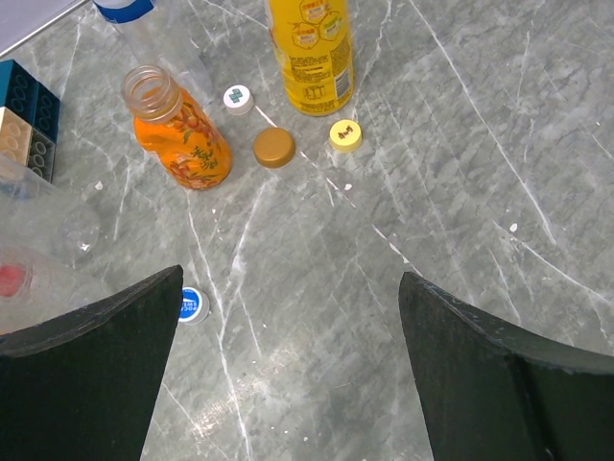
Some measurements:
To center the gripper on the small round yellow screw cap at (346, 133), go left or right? right
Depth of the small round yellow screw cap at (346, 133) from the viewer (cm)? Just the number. 35.1
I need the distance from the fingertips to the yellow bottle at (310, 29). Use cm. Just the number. 21.9
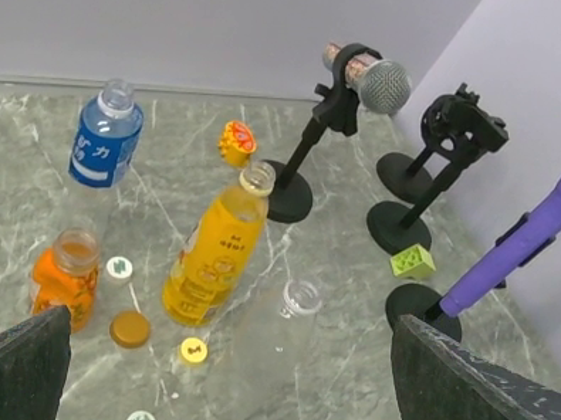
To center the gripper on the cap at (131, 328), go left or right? left
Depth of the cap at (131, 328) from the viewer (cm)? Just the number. 57.5
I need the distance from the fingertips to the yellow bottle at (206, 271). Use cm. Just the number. 39.6
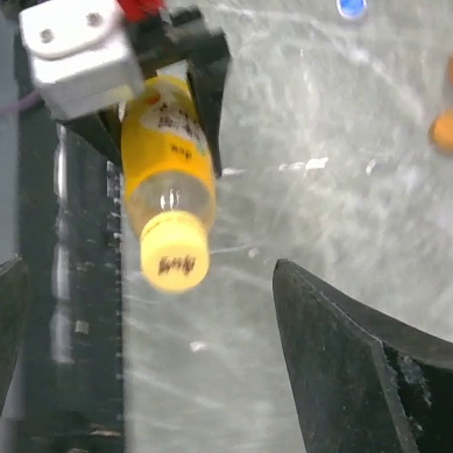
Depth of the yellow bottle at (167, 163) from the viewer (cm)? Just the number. 23.6
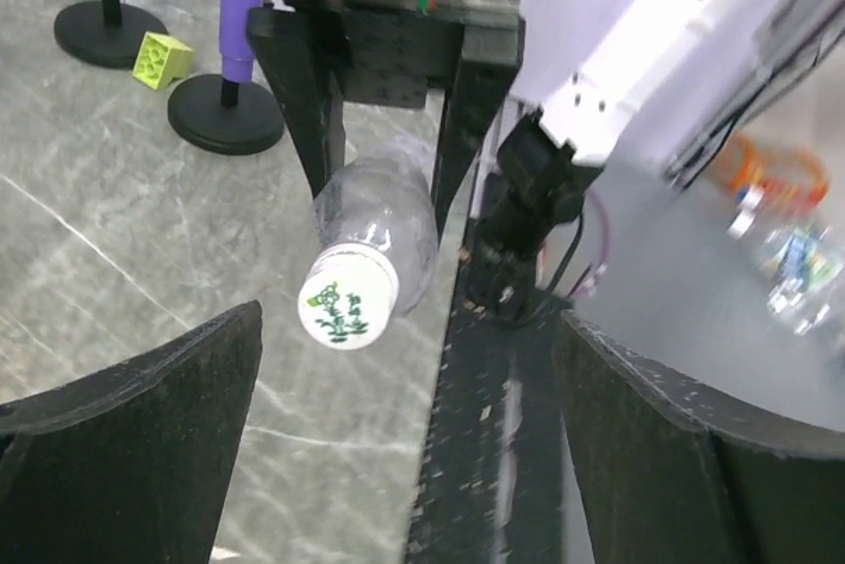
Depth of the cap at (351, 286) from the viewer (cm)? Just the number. 16.9
